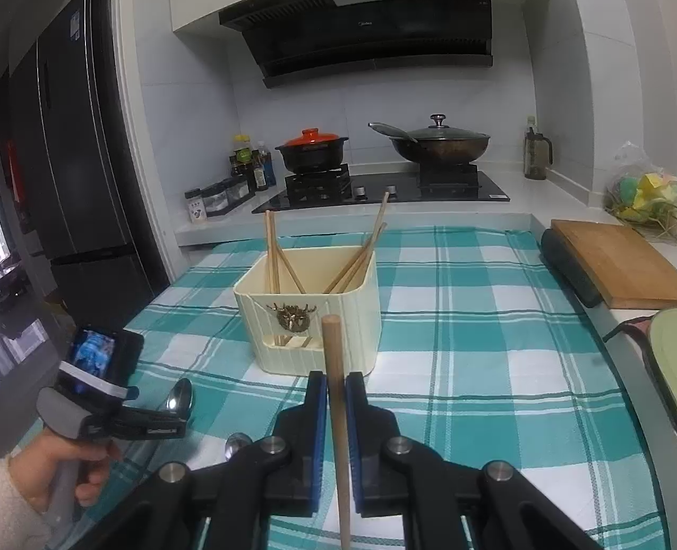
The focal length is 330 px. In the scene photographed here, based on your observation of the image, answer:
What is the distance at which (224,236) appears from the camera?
920mm

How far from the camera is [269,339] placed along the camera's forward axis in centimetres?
38.9

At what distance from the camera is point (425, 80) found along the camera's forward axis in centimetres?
108.3

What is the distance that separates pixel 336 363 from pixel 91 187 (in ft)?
4.016

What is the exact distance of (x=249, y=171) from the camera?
1272 mm

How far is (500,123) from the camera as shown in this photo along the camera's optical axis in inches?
42.54

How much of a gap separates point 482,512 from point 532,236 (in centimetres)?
76.5

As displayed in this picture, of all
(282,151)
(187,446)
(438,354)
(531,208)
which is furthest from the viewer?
(282,151)

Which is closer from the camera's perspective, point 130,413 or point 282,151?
point 130,413

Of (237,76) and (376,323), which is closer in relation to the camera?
(376,323)

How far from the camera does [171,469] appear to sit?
64 mm

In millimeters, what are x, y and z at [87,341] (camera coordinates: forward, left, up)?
(251, 252, -63)

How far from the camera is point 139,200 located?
0.848 m

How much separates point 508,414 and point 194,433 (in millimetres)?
365

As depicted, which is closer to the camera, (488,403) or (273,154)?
(488,403)

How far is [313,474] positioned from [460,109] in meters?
1.340

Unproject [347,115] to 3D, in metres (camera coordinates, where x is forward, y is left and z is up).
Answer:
(1.223, -0.038, 0.651)

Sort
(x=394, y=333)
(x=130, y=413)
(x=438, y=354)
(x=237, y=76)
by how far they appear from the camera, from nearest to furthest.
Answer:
1. (x=130, y=413)
2. (x=438, y=354)
3. (x=394, y=333)
4. (x=237, y=76)

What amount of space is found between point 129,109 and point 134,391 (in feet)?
2.844

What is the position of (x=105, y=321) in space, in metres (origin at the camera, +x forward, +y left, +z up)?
(1.229, 1.086, -0.200)

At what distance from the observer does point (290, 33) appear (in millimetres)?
929

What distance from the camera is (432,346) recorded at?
421 millimetres

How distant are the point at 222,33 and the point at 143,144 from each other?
2.110ft
